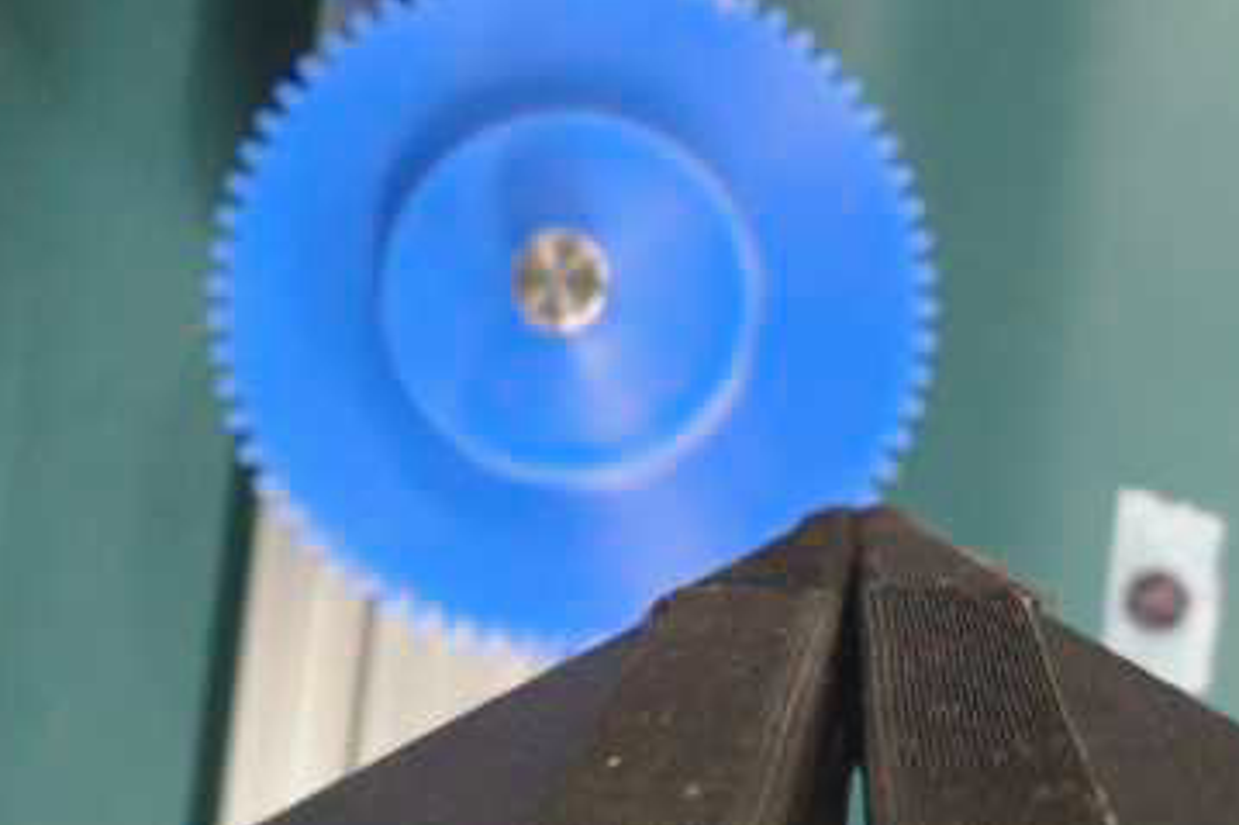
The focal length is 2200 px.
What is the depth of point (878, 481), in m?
0.30
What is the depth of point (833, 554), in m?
0.15
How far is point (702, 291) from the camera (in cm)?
29.4
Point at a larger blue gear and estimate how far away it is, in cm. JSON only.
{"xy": [519, 481], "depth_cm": 29.6}
